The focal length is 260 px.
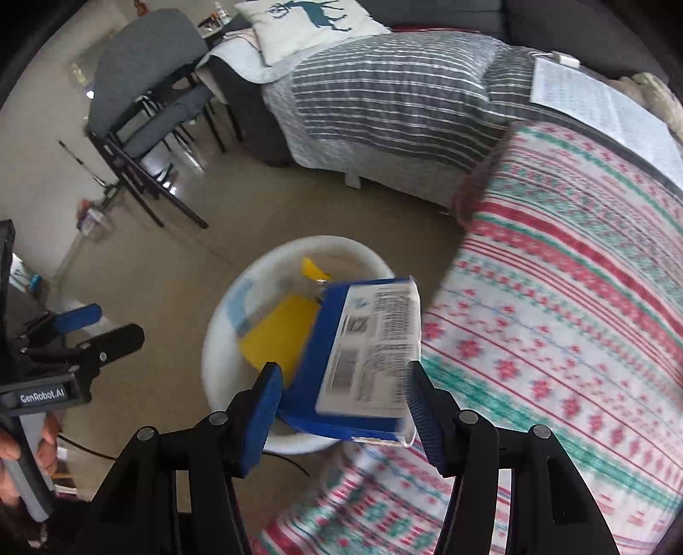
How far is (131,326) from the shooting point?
12.9cm

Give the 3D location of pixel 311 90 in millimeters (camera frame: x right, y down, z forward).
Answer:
(-69, -449, 431)

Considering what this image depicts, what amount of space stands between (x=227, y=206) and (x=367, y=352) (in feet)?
3.027

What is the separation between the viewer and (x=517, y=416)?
12.0 centimetres

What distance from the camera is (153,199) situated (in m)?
1.187

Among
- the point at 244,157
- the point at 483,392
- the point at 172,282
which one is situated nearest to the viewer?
the point at 483,392

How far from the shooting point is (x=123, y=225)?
122.6 centimetres

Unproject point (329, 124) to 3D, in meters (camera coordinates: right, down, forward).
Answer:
(-0.031, -0.393, 0.494)

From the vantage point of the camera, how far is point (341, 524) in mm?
118

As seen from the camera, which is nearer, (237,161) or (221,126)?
(237,161)

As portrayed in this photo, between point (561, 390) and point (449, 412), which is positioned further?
point (561, 390)

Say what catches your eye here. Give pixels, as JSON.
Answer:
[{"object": "blue box", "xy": [363, 355]}]

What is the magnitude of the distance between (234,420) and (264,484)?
0.511m

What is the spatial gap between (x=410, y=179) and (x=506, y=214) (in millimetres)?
372

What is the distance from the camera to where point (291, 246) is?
0.817ft

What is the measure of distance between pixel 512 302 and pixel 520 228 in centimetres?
6.9

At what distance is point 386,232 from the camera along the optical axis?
60.0 centimetres

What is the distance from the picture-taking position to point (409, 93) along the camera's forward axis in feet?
1.083
